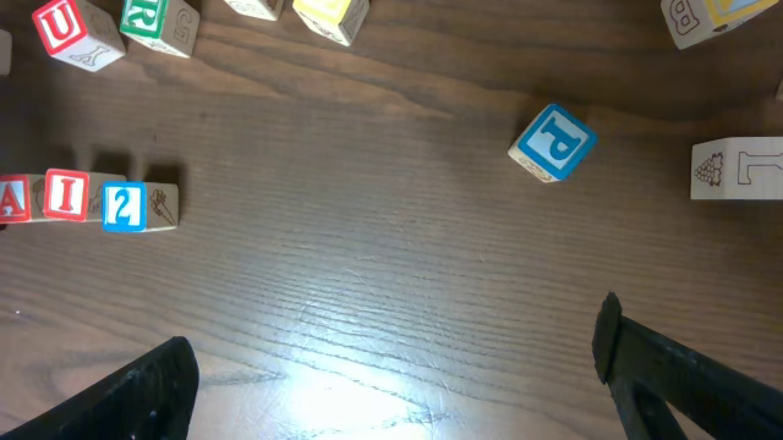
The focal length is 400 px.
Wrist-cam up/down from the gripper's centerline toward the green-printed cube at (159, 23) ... up
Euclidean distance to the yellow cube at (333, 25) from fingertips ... 19 cm
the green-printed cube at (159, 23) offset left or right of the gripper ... left: 13 cm
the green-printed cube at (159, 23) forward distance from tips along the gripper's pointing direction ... 18 cm
